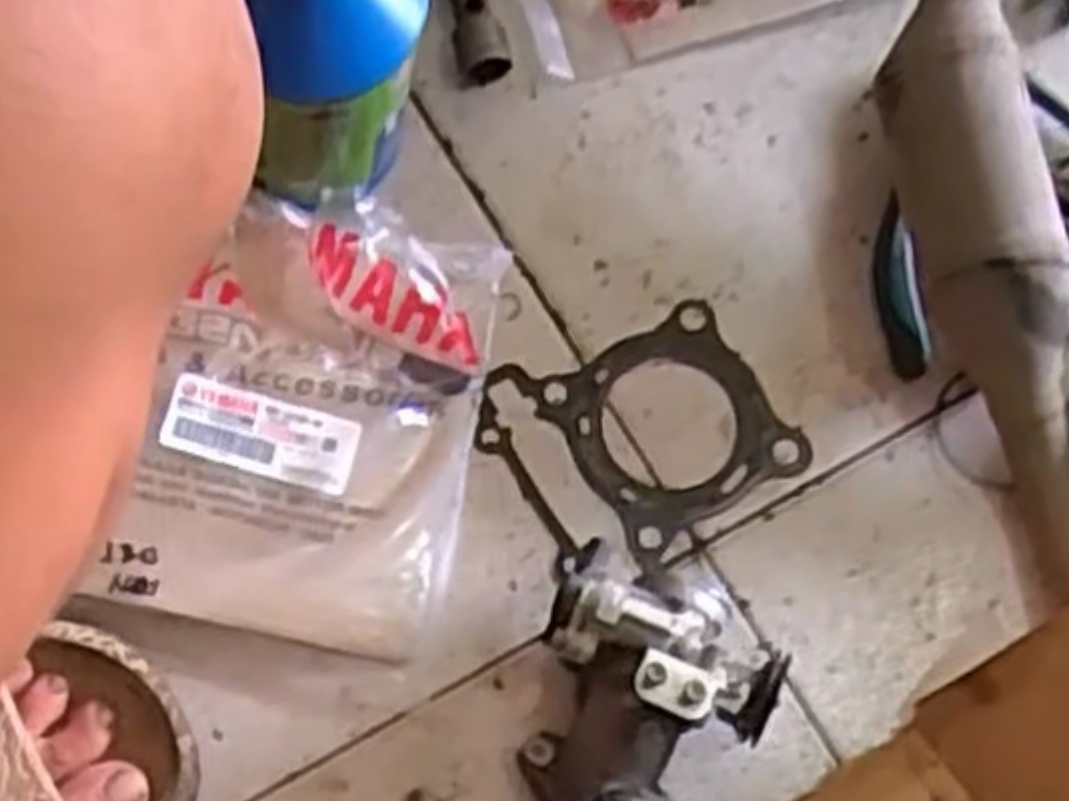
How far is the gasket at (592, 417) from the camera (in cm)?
61.6
